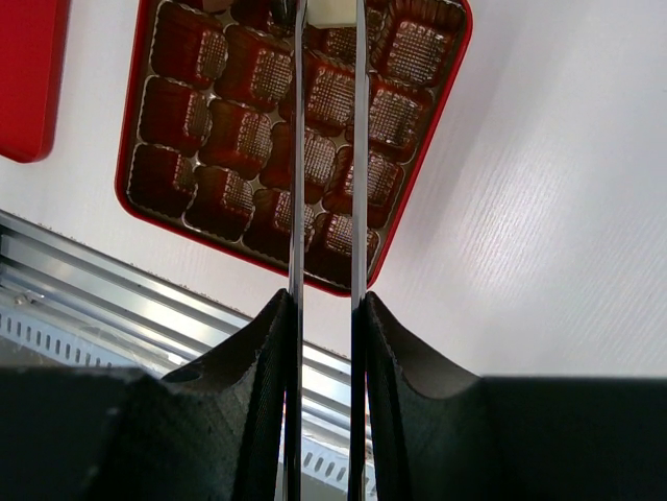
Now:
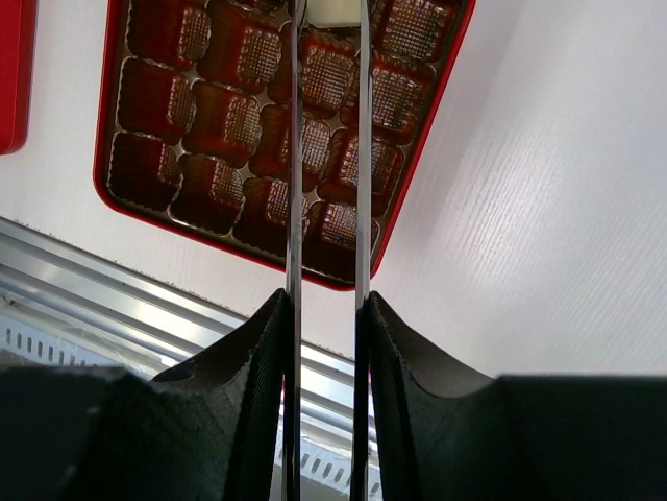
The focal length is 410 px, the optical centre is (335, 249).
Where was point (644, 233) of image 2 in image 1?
[635, 244]
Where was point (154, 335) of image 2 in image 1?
[167, 335]
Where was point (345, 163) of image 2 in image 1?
[349, 176]
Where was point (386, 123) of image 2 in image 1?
[388, 140]
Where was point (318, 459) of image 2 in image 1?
[321, 458]
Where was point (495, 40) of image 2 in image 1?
[492, 61]
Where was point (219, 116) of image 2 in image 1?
[232, 130]
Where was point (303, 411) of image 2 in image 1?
[308, 411]
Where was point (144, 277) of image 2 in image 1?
[158, 279]
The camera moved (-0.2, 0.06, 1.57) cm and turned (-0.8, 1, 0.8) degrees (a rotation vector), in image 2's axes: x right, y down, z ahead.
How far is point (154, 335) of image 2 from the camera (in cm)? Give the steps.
Match in image 1: (167, 335)
Lens distortion: small
Without the rotation = (167, 335) rotated by (0.8, -1, -0.8) degrees = (160, 332)
Shift in x = 160 - 154 = 6 px, too small to triangulate
Depth ≈ 35.1 cm
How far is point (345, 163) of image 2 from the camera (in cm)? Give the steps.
Match in image 1: (349, 176)
Lens distortion: small
Without the rotation = (349, 176) rotated by (0.8, -1, -0.8) degrees = (341, 170)
Shift in y = 170 - 163 = 7 px, too small to triangulate
Depth ≈ 26.4 cm
